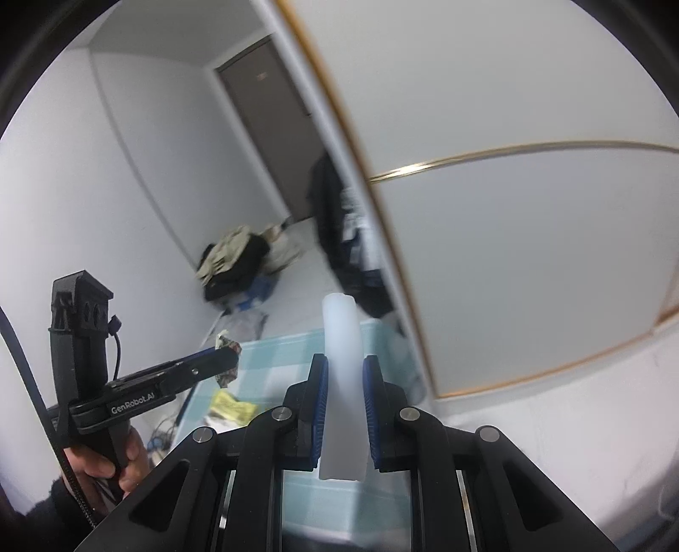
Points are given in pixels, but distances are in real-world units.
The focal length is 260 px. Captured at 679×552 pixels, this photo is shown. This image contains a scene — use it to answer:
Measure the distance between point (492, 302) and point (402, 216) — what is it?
0.223 meters

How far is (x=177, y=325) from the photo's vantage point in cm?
124.8

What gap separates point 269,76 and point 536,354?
109.77 inches

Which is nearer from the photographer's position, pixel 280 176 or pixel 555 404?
pixel 555 404

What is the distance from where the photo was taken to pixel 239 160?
2.112 metres

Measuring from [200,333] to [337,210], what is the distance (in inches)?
51.08

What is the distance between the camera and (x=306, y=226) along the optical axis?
2471 millimetres

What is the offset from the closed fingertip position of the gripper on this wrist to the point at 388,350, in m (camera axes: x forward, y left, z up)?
(0.397, -0.088, -0.079)

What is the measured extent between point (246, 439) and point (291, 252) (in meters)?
1.881

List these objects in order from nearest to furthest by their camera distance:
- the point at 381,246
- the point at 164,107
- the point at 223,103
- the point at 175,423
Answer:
the point at 381,246, the point at 175,423, the point at 164,107, the point at 223,103

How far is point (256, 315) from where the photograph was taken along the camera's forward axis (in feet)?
4.562

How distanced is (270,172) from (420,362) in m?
2.546

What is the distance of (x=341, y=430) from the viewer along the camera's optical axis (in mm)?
103

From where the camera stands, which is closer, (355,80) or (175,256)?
(355,80)

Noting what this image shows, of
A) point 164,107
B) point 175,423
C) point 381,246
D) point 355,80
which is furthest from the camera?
point 164,107

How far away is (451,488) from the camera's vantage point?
4.5 cm

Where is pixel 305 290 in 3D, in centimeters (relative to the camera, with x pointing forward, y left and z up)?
(154.3, 23.8, 2.2)

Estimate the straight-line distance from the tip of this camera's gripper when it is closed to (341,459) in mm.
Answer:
48

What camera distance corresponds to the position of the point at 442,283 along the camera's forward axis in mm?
390

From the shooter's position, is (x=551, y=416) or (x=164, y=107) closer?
(x=551, y=416)

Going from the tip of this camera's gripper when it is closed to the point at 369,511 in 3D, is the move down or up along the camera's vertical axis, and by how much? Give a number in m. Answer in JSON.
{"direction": "down", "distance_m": 0.265}

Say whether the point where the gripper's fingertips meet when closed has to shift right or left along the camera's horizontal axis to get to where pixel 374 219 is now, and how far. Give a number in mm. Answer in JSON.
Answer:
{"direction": "right", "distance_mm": 37}

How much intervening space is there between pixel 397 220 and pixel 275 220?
8.033 feet

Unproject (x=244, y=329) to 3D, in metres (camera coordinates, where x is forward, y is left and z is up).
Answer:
(1.277, 0.524, -0.184)

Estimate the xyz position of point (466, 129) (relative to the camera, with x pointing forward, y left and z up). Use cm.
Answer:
(23.8, -14.2, 19.3)

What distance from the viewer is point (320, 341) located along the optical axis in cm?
51.2

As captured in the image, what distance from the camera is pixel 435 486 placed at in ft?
0.154
